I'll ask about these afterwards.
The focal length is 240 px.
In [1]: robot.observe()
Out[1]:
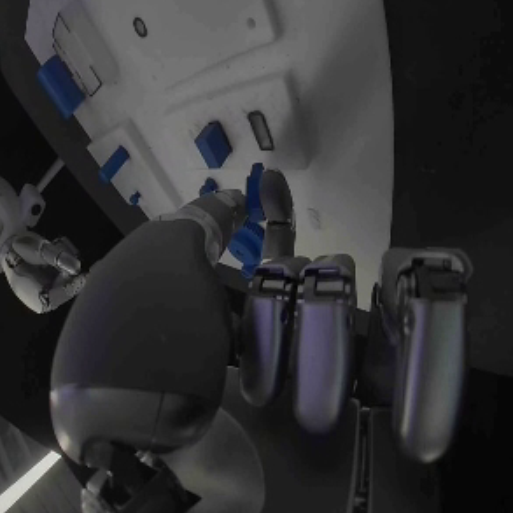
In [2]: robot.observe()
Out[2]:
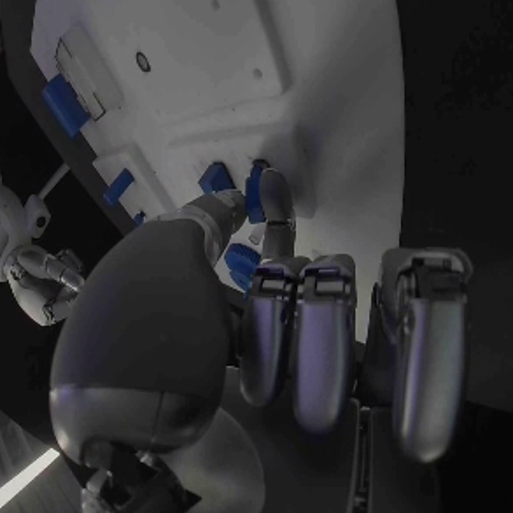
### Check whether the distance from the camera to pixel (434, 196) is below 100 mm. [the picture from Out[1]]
no

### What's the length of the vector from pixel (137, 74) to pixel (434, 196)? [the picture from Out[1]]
roughly 236 mm

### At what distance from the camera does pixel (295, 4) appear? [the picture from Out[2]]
Roughly 73 mm from the viewpoint.

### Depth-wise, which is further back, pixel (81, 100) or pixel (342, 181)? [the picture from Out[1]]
Pixel (81, 100), it's more distant.

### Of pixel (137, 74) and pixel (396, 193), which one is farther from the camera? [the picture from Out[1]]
Pixel (137, 74) is the more distant one.

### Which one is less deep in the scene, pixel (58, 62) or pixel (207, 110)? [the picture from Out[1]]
Going with pixel (207, 110).

